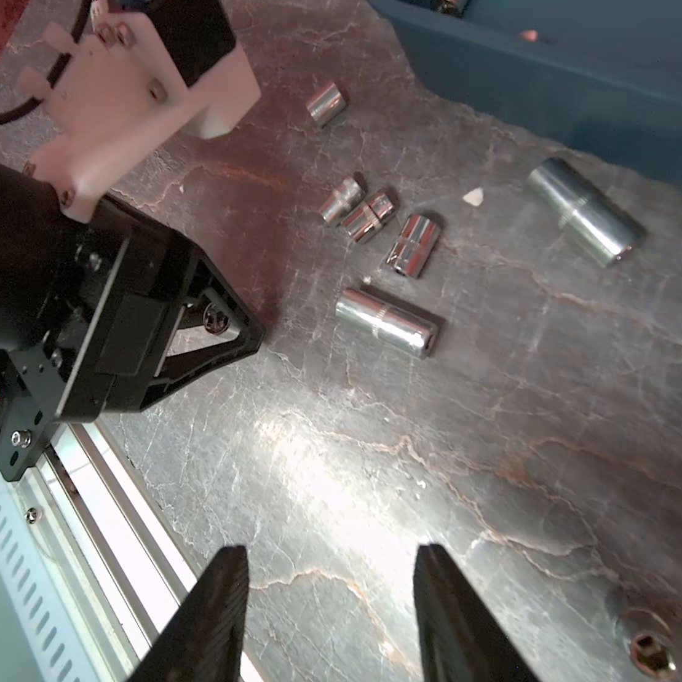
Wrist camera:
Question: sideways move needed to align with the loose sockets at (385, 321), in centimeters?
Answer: Right 2.8 cm.

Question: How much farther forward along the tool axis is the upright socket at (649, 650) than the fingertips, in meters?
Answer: 0.012 m.

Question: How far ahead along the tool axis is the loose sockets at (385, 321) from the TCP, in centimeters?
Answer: 11.2 cm.

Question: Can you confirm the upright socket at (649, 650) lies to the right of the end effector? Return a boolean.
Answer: True

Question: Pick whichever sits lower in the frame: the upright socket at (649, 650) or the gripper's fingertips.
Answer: The upright socket at (649, 650).

